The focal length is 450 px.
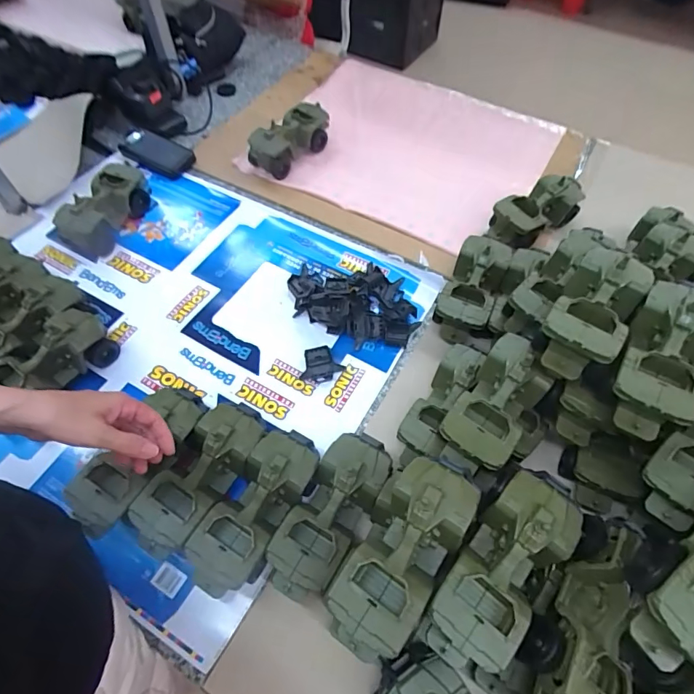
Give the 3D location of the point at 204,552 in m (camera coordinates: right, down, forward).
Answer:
(-0.154, 0.222, 0.485)

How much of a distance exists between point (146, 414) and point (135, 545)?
0.207m

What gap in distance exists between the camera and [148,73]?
2.992 ft

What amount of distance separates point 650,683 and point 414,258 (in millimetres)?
612

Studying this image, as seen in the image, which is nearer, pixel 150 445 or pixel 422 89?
pixel 150 445

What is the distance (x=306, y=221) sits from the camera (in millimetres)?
827

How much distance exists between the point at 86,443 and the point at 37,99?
3.113 feet

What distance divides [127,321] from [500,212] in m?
0.634

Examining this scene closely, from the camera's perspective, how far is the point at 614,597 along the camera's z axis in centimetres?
41.9

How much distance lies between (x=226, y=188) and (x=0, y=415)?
2.022ft

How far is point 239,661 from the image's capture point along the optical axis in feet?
1.591

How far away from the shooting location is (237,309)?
726mm

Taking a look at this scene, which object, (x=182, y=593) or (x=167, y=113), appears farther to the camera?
(x=167, y=113)

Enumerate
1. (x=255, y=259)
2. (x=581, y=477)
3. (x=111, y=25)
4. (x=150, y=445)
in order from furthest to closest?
(x=111, y=25) > (x=255, y=259) > (x=581, y=477) > (x=150, y=445)

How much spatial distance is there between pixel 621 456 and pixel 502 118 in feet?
2.559

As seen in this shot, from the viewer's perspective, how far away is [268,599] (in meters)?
0.515

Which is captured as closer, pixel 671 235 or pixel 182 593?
pixel 182 593

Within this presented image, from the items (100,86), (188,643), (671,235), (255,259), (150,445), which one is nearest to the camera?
(150,445)

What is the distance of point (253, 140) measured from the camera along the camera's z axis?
0.838 m

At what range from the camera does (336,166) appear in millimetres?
901

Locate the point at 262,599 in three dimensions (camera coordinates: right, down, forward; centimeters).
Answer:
(-9.6, 28.9, 51.5)

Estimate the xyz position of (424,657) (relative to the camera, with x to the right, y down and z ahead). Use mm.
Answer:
(76, 306, 442)

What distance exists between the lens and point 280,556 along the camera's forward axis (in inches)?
19.01
